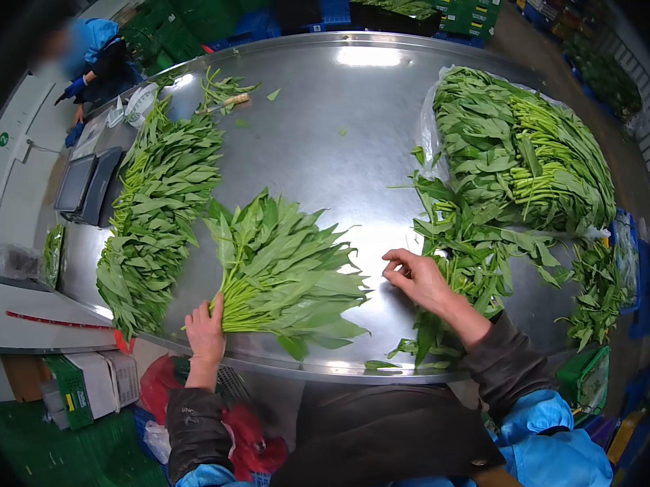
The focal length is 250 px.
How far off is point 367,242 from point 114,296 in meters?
0.672

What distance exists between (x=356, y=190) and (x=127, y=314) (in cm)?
69.5

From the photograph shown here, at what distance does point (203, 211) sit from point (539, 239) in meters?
0.896

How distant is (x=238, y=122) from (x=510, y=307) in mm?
909

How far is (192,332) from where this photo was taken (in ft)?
1.412

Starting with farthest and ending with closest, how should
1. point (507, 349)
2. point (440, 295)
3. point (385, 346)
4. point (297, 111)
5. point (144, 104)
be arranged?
point (144, 104) → point (297, 111) → point (385, 346) → point (440, 295) → point (507, 349)

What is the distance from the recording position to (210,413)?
0.313m

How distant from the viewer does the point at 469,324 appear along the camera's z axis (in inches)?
12.27

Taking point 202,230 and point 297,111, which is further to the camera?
point 297,111

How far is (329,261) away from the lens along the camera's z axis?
0.514m

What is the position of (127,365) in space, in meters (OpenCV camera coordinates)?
(-1.375, 0.849, 1.175)

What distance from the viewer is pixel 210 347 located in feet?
1.402

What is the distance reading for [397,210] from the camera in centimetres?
55.4

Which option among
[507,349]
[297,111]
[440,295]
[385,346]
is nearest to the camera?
[507,349]

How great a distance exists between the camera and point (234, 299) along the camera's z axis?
474 mm

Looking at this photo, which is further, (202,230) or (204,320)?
(202,230)

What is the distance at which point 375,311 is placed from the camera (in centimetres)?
51.3

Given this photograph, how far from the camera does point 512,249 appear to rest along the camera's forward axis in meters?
0.495

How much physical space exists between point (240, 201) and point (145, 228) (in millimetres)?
270

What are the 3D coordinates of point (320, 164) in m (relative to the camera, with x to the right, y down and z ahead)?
(-0.011, -0.195, 0.598)

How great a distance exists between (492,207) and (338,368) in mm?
476

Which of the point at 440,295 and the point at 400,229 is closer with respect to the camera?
the point at 440,295

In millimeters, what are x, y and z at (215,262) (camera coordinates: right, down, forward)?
(-260, 46, 559)
